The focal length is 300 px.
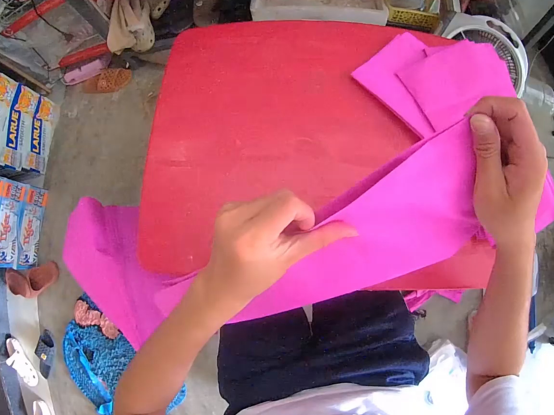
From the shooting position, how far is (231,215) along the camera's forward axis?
0.719 feet

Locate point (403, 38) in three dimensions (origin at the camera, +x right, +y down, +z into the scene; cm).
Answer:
(19.8, -27.4, 38.9)

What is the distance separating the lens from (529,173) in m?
0.151

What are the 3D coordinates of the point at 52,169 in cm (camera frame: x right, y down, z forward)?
(-93.9, -17.8, 97.8)

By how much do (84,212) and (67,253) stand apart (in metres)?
0.131

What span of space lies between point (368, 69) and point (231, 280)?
0.359 meters

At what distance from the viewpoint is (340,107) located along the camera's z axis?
40.1 cm

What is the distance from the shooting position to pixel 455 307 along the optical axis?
0.785 m

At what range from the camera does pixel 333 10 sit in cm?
74.9

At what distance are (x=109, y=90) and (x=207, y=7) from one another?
1.663 feet

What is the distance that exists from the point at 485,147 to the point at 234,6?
926 mm

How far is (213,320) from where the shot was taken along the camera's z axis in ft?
0.869

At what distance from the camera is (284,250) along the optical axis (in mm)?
243

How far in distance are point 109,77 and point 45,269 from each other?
2.670ft

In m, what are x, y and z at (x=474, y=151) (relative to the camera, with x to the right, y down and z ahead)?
(0.152, -0.046, 0.191)

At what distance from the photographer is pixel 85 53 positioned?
1.000 meters

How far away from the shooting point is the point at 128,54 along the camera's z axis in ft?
3.290
